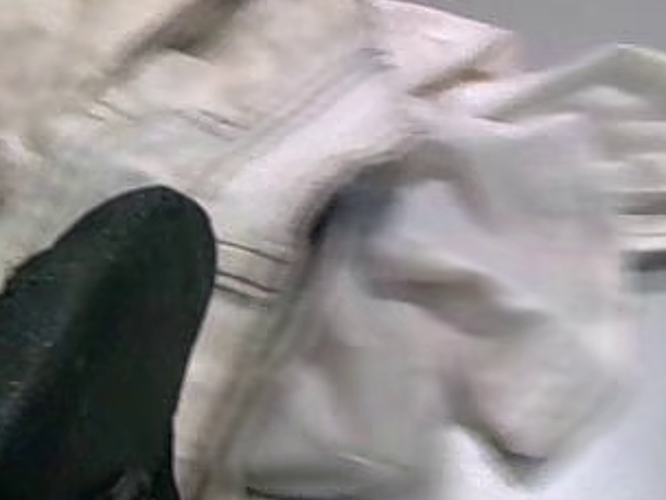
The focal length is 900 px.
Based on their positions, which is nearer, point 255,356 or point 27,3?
point 255,356

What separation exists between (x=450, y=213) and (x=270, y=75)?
0.258 ft

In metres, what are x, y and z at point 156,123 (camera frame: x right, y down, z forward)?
(-0.054, -0.039, 0.282)

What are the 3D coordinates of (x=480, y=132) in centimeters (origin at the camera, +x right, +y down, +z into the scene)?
(5.4, -4.2, 32.0)

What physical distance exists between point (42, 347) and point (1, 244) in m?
0.22

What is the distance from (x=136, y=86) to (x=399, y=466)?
156 millimetres

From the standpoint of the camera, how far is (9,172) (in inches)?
11.58

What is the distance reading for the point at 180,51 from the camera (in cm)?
33.7

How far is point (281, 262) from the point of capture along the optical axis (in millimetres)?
232

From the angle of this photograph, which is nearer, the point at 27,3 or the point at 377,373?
the point at 377,373

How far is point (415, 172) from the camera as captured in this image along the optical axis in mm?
320

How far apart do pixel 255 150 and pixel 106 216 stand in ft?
0.55

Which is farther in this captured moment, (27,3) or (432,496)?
(27,3)

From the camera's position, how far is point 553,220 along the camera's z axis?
315 mm

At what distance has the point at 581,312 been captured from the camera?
304 mm

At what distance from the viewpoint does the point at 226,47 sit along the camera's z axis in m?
0.33

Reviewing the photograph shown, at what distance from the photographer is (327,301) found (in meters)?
0.28

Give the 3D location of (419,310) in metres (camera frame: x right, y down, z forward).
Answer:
(0.029, 0.020, 0.294)

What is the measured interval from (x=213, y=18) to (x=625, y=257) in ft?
0.60

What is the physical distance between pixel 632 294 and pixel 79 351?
0.28m

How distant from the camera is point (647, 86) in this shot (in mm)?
353
